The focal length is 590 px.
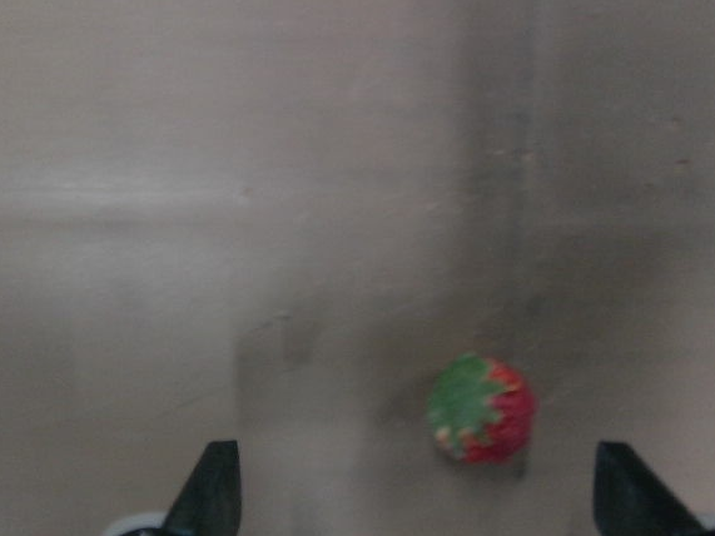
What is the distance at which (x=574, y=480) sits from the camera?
0.211 meters

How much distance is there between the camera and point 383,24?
0.179 meters

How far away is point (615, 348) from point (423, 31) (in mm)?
125

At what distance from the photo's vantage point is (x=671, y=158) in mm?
195

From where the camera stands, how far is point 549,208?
0.633 feet

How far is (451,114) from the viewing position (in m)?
0.185

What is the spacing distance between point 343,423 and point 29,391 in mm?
101

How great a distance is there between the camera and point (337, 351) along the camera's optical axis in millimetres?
195

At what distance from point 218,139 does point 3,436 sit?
11.8 centimetres

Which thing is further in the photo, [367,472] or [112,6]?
[367,472]

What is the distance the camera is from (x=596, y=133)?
0.191 metres

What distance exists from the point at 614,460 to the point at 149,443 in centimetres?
14.3

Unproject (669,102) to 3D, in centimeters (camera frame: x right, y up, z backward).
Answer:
(10.3, 5.5, -19.2)

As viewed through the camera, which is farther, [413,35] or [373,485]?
[373,485]

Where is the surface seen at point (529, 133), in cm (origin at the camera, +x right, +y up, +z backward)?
(5.5, 4.4, -18.9)

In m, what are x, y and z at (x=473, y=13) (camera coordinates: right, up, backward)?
(0.036, 0.079, -0.181)

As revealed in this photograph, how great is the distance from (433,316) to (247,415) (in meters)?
0.070

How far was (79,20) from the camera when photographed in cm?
17.1

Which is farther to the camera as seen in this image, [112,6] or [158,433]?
[158,433]

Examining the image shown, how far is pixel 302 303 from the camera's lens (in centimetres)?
19.1
